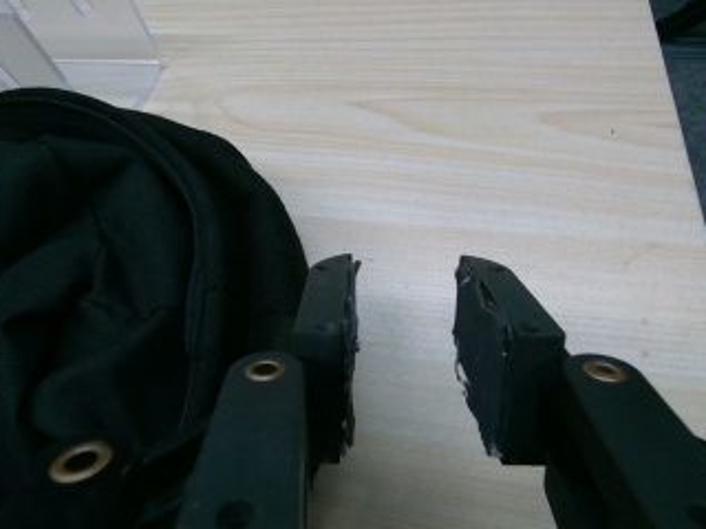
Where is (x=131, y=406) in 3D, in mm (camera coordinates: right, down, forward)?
(-56, 36, 122)

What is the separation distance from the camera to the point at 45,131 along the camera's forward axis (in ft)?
0.538

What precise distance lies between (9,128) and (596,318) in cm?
21.0

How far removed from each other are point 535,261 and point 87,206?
0.158 m

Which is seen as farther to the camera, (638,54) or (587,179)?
(638,54)

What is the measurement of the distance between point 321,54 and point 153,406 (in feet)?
0.668

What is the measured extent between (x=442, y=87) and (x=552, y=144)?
6.1 centimetres

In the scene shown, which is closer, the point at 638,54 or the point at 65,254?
the point at 65,254

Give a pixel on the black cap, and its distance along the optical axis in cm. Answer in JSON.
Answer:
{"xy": [62, 287], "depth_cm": 13.4}

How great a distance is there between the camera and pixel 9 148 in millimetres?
155

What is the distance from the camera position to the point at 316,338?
7.5 centimetres

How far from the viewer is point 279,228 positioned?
0.464 feet

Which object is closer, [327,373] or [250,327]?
[327,373]

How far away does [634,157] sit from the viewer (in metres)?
0.195

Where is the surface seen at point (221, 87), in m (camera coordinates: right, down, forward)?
(-0.069, -0.094, 0.253)

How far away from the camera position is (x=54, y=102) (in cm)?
15.9

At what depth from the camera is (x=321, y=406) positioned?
7.7 centimetres

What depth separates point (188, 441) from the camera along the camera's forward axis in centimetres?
6.4
